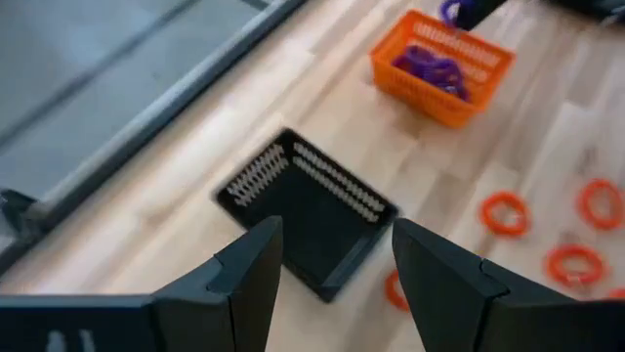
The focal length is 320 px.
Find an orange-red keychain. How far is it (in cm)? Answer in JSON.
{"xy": [506, 198], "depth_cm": 36.2}
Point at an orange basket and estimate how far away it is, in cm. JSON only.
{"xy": [484, 60], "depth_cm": 41.5}
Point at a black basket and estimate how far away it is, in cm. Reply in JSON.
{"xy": [294, 185], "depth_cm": 37.5}
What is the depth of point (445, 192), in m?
0.371
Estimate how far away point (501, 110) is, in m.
0.424
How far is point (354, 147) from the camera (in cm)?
40.1
